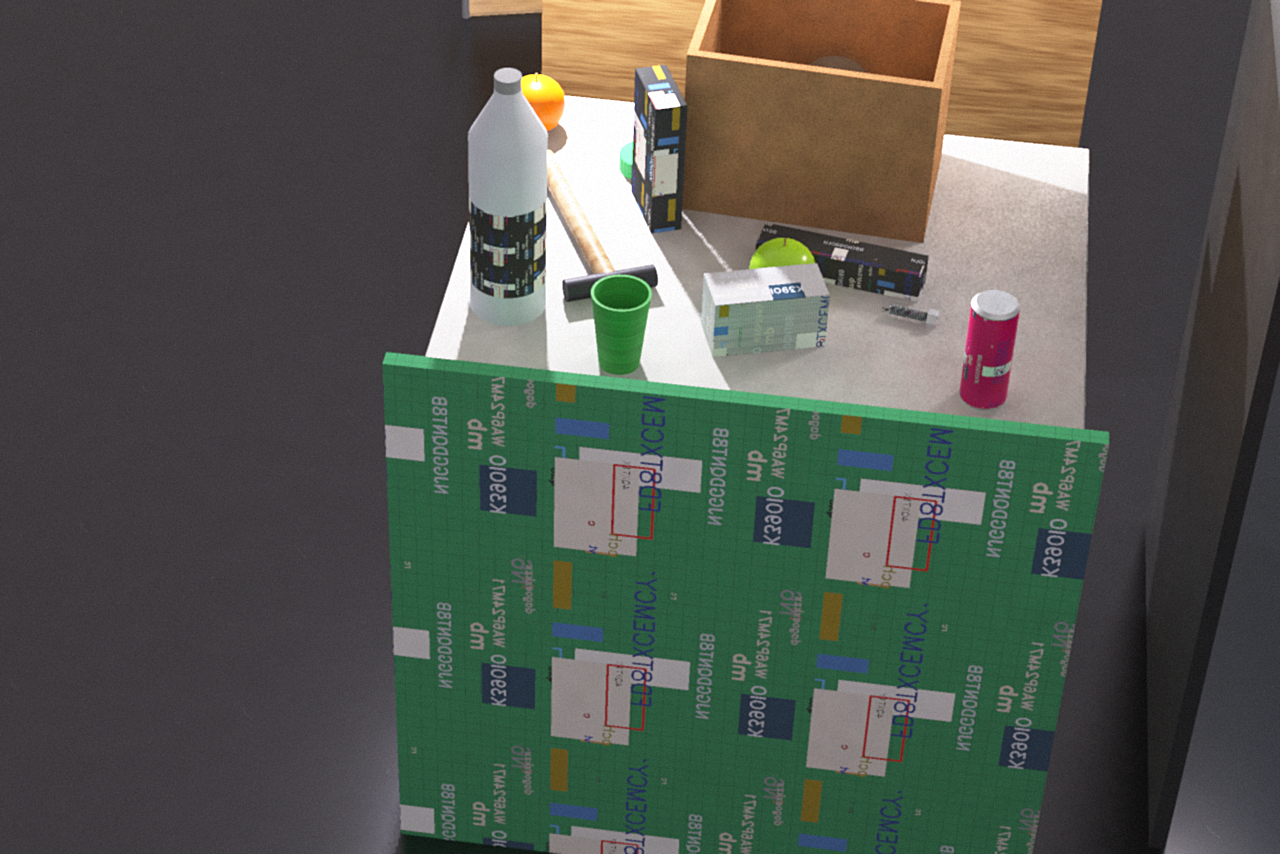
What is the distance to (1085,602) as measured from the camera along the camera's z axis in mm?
3669

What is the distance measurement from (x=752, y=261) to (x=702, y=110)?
20.3cm

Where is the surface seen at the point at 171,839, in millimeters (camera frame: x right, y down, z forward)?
(-575, 506, 3293)

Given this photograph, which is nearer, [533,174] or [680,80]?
[533,174]

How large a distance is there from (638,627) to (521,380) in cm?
36.6

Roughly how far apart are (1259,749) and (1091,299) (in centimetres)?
96.3

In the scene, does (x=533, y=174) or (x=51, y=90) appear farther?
(x=51, y=90)

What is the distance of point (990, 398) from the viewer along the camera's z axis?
2.979 meters

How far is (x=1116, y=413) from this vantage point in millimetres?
3985

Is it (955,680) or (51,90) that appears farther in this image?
(51,90)

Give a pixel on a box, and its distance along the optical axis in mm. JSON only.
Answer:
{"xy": [858, 262], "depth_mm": 3136}

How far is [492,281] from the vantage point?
304.7 centimetres

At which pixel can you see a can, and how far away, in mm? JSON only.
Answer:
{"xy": [989, 349], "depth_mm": 2935}

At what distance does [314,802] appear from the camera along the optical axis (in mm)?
3347

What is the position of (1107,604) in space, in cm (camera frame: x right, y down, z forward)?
(63.9, 24.3, 366.7)

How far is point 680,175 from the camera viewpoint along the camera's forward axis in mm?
3188

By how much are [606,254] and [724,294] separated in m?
0.203

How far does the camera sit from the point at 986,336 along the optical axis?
2.925m

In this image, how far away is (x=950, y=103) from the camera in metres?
3.754
